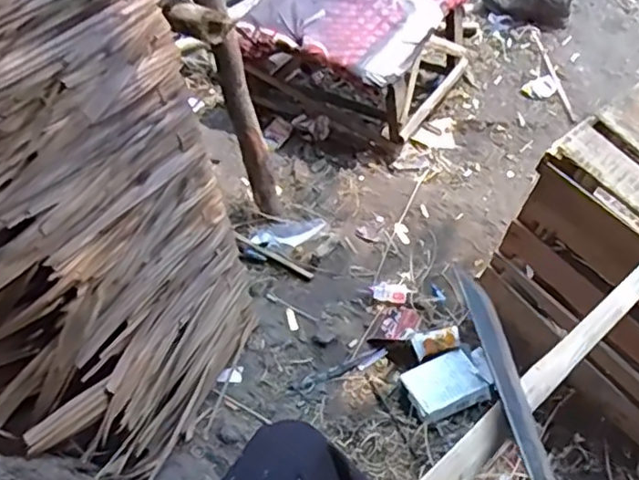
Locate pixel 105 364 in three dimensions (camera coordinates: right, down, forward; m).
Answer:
(-0.302, 0.183, 0.953)

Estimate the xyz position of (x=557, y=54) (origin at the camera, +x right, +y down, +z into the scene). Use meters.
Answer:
(0.696, -0.539, 1.766)

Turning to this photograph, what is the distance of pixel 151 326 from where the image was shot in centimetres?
101.1

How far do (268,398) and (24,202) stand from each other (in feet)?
1.700

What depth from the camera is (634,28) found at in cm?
182.4

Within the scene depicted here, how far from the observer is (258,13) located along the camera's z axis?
157.4cm

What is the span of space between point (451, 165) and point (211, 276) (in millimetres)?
734

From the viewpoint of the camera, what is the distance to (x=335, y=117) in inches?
65.35

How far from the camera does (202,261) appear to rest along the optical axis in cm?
109.4

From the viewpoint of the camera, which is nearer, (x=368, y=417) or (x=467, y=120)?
(x=368, y=417)

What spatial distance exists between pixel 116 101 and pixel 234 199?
0.561 m

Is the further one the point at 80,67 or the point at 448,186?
the point at 448,186

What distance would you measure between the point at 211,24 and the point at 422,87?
0.879 meters

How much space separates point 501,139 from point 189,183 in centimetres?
90.3

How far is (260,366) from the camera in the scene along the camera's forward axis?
1.182m

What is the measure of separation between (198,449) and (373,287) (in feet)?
1.579

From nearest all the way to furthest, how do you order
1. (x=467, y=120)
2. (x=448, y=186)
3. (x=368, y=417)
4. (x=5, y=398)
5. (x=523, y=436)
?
1. (x=523, y=436)
2. (x=5, y=398)
3. (x=368, y=417)
4. (x=448, y=186)
5. (x=467, y=120)

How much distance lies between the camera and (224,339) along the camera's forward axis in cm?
114.5

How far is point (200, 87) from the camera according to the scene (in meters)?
1.855

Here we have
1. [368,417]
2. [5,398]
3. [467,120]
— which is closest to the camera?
[5,398]

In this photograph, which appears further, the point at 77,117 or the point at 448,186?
the point at 448,186

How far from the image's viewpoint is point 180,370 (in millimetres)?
1025

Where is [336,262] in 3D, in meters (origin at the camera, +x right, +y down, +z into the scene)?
(0.044, 0.051, 1.361)
